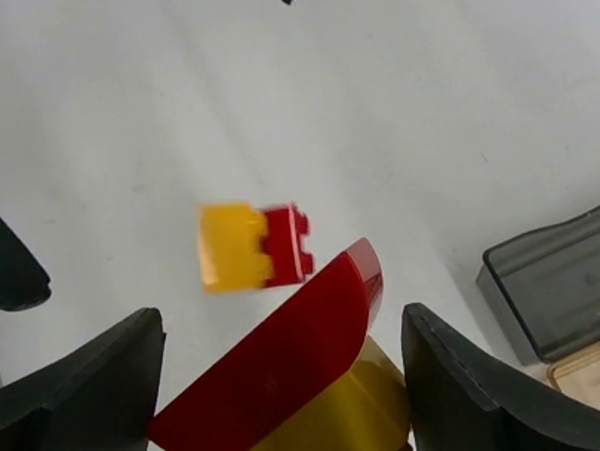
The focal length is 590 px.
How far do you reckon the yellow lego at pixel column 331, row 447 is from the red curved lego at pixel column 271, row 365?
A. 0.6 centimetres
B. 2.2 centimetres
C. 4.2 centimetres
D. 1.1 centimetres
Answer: B.
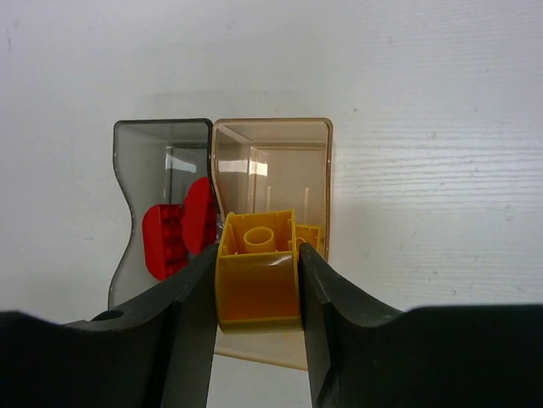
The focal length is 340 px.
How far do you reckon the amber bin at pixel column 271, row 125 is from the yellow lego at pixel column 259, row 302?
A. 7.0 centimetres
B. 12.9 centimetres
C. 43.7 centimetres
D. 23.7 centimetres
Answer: B.
